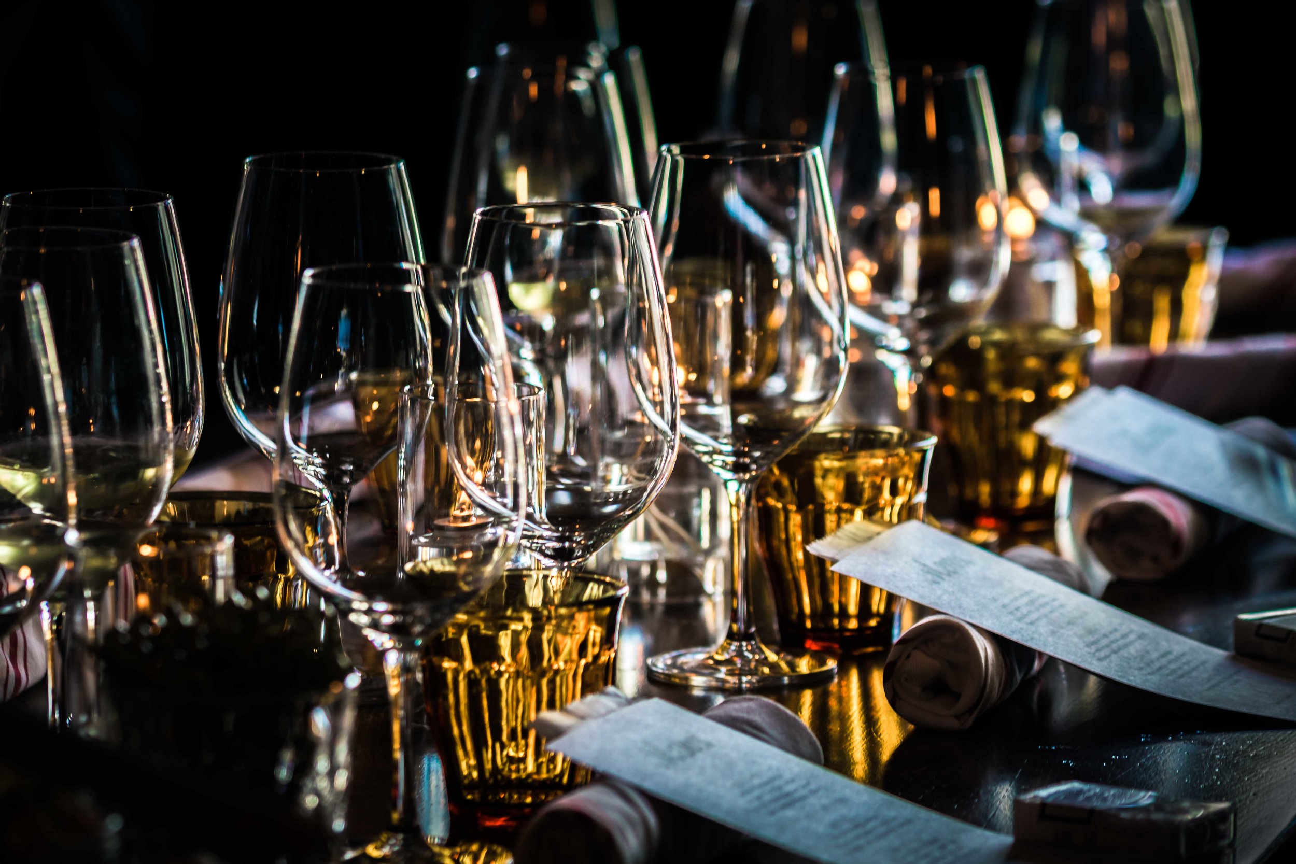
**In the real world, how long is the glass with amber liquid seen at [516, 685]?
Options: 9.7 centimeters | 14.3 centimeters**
9.7 centimeters

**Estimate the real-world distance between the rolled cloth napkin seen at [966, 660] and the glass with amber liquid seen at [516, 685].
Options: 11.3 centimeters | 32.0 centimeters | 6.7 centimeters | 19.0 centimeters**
19.0 centimeters

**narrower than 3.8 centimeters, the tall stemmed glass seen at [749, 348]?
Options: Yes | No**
No

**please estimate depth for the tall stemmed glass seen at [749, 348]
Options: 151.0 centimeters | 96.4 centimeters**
96.4 centimeters

